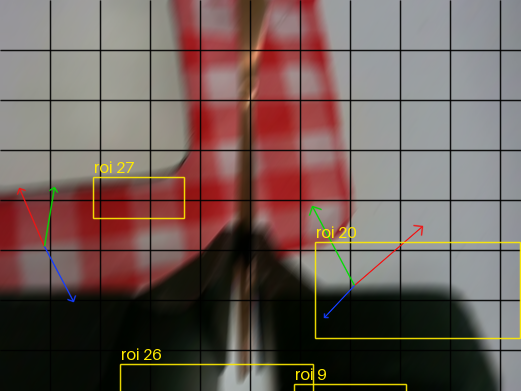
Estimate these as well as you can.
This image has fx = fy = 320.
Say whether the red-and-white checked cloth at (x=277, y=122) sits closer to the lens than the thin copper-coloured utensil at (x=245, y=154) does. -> no
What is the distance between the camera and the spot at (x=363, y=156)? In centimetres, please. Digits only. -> 30.7
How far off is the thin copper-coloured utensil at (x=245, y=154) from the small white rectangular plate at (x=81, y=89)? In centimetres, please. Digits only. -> 12.8
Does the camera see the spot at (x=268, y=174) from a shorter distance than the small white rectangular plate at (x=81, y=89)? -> no
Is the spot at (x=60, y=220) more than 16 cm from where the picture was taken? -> yes
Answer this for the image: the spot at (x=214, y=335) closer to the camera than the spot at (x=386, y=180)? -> yes
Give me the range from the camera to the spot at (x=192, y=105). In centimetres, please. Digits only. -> 23.3
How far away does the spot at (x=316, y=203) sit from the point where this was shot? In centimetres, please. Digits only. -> 25.3
